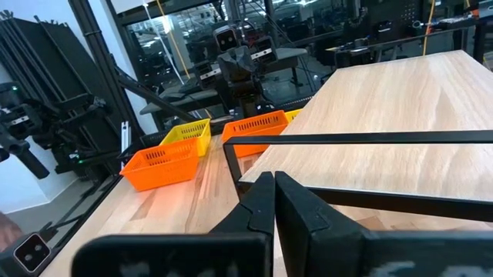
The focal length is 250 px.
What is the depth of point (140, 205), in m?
0.492
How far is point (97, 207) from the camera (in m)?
0.529
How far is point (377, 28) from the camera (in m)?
2.200
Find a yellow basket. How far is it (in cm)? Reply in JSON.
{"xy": [192, 130], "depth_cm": 76.1}
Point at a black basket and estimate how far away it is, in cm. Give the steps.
Location: (149, 141)
Edges: (117, 159), (167, 131)
Size in the image = sqrt((167 - 117)**2 + (159 - 131)**2) = 57 px
True size ~ 17.5 cm
Depth = focal length * true size / size in the image = 250 * 17.5 / 57 = 76.8 cm
